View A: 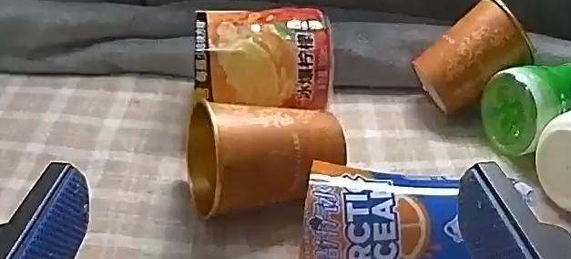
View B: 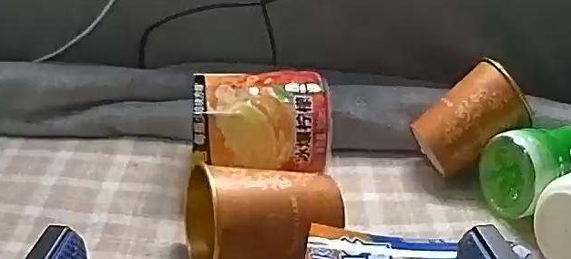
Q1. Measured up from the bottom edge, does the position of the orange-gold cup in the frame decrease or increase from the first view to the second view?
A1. decrease

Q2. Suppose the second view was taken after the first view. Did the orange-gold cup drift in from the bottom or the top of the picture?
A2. the top

